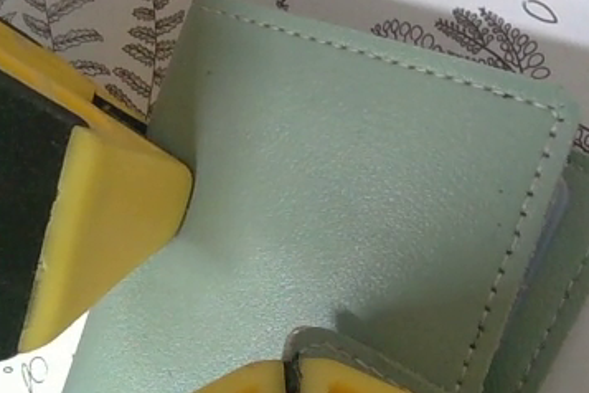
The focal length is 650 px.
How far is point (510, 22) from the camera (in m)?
0.11
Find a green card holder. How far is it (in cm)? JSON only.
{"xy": [386, 182], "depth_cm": 10.0}
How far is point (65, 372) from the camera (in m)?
0.15
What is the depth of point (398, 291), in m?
0.10
